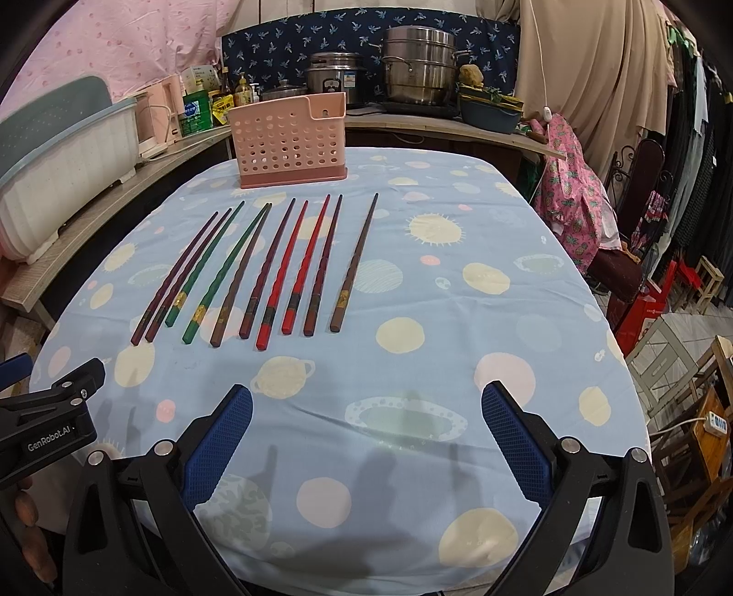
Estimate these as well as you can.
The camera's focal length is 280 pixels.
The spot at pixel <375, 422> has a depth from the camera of 0.162 m.
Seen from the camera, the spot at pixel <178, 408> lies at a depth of 0.160 m.
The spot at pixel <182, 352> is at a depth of 0.195 m.
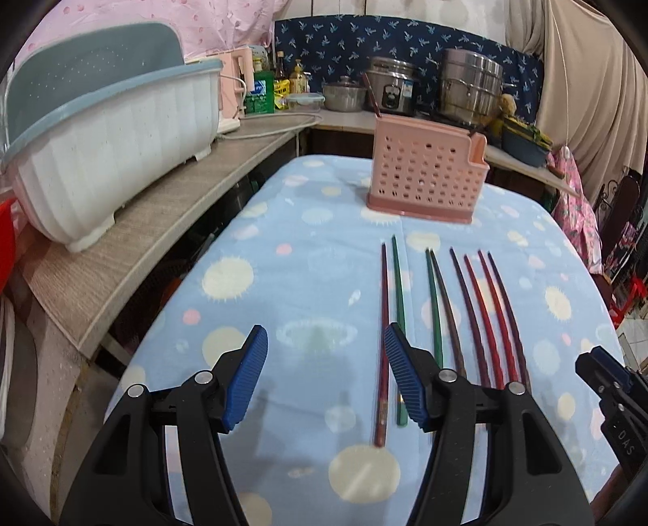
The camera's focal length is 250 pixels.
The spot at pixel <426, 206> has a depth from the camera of 0.360 m.
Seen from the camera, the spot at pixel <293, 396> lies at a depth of 0.181 m.
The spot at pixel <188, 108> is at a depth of 0.288 m.
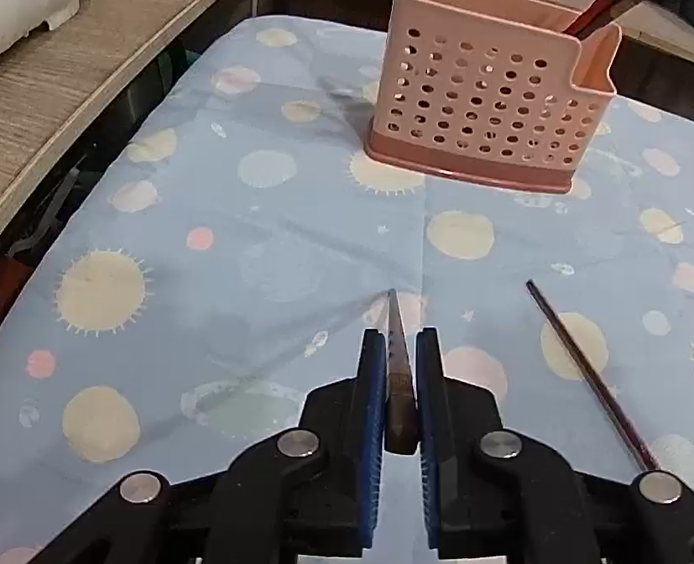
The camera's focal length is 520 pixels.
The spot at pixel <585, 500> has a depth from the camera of 0.066 m.
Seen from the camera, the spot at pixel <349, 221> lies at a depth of 0.372 m.
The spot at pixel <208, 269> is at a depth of 0.334 m.
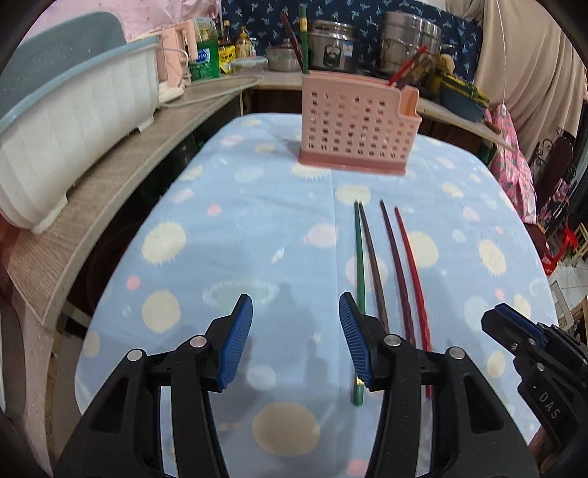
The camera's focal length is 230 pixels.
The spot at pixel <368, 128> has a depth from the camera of 0.289 m.
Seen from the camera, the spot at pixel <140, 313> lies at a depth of 0.187 m.
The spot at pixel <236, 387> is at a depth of 0.154 m.
